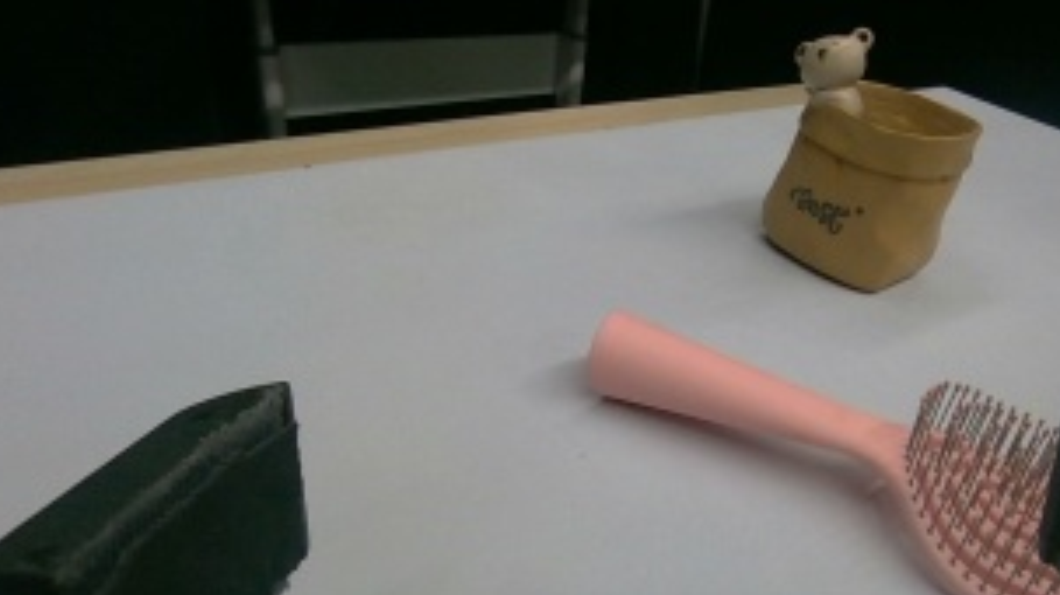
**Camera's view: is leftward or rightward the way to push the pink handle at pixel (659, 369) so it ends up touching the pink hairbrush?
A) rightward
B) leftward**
A

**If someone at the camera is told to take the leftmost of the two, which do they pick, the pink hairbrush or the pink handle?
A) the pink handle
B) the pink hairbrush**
A

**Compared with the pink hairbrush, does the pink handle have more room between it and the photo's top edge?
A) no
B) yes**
A

